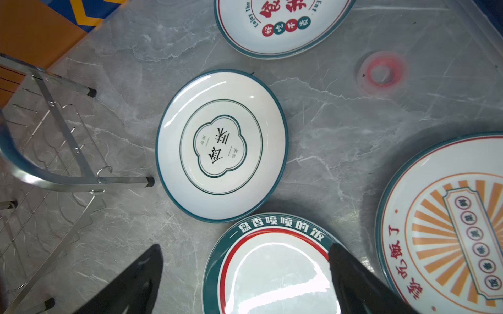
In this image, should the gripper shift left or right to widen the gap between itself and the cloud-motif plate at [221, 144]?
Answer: right
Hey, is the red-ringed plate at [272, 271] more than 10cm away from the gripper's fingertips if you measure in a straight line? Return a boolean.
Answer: true
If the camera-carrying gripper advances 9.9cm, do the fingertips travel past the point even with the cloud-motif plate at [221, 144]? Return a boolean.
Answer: false
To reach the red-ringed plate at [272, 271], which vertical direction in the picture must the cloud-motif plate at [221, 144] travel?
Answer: down
